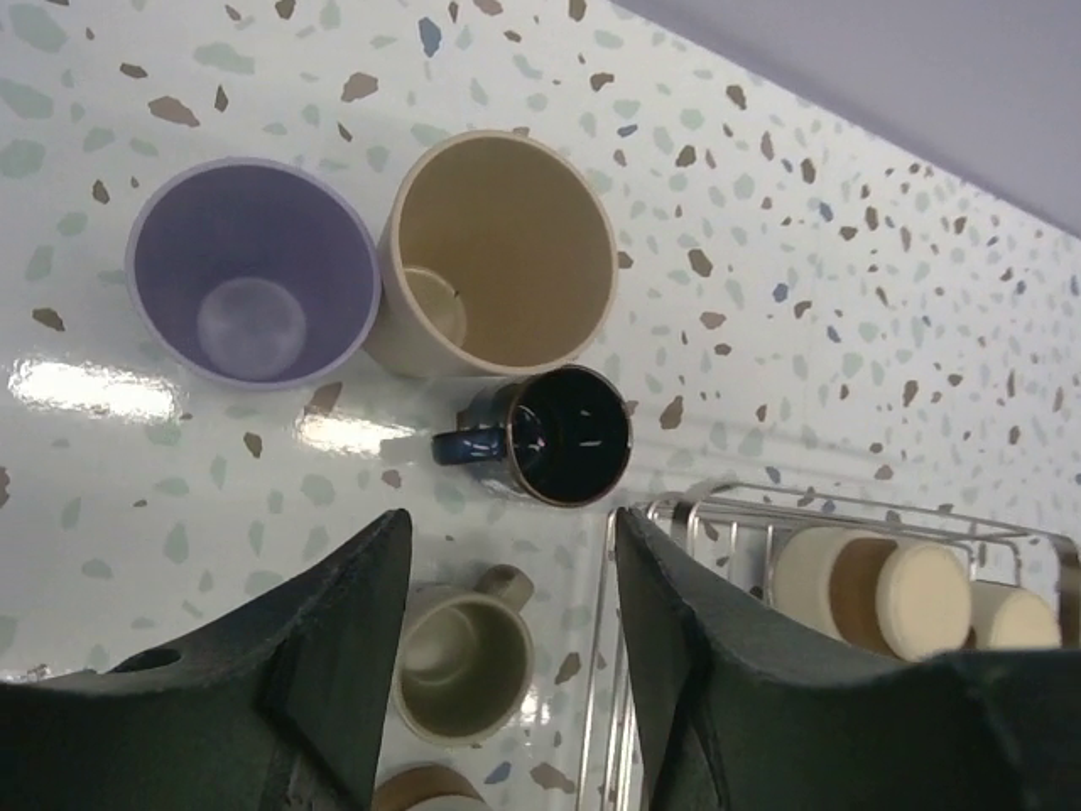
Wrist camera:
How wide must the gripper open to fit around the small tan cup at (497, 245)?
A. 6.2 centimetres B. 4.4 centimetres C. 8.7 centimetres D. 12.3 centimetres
C
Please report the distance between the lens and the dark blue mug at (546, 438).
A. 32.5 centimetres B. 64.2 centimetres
A
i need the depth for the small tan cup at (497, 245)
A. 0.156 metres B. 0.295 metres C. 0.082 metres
B
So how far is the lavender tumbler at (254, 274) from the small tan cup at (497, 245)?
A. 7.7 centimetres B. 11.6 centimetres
B
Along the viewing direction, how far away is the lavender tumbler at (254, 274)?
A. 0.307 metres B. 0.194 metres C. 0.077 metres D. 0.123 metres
A
